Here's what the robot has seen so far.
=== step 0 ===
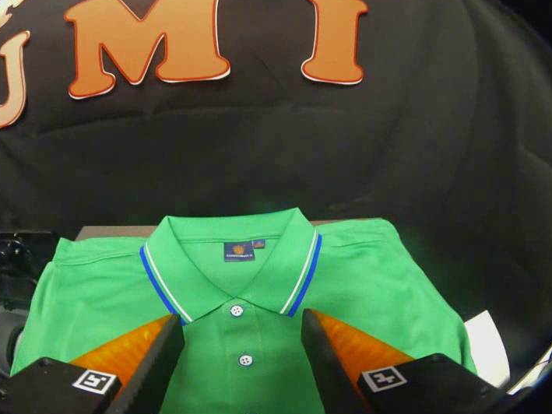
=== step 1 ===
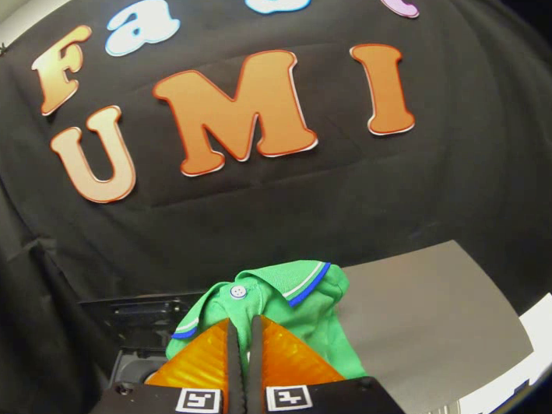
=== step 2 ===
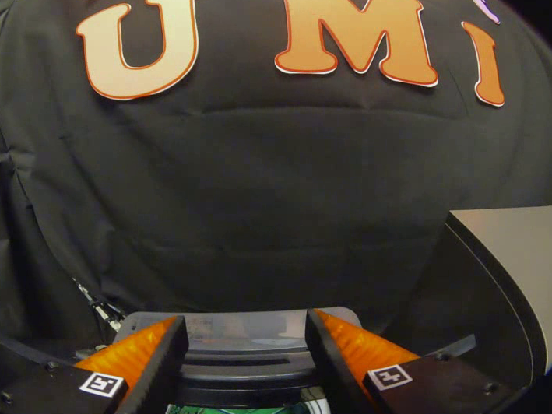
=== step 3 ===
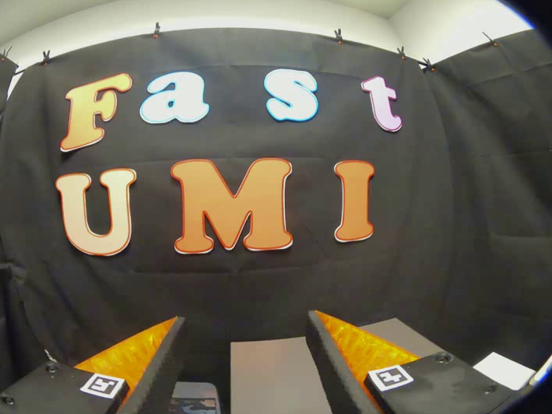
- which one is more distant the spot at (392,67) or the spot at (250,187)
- The spot at (392,67).
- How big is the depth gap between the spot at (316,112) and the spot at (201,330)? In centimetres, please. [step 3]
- About 10.7 centimetres.
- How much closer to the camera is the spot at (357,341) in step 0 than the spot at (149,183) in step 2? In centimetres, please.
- 41.0 centimetres.
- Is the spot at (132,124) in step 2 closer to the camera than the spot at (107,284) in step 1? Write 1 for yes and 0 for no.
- 1
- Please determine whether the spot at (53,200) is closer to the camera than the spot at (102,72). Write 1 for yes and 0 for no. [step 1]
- 0
